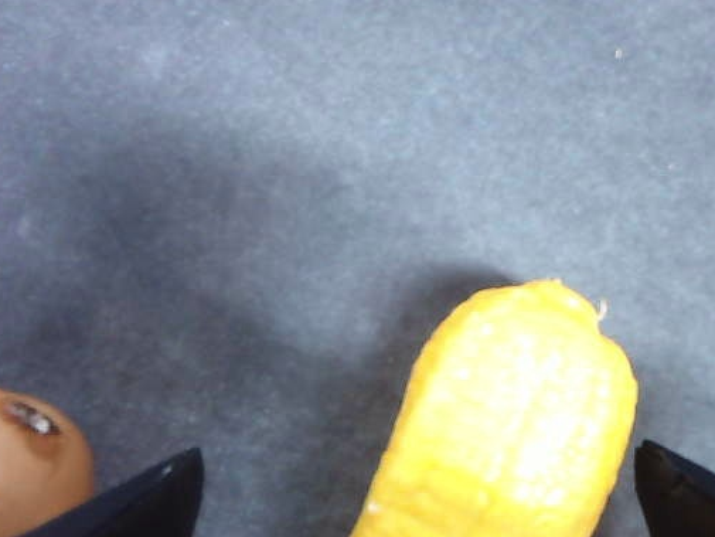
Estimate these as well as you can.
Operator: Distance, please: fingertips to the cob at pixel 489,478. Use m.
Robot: 0.029 metres.
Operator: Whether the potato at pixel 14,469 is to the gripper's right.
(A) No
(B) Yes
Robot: (A) No
